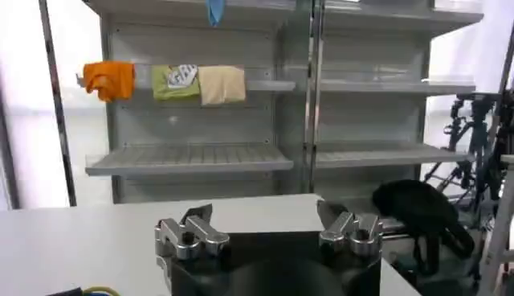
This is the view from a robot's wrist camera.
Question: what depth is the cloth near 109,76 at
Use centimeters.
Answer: 101.5 centimeters

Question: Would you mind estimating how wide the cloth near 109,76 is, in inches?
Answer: 7.2 inches

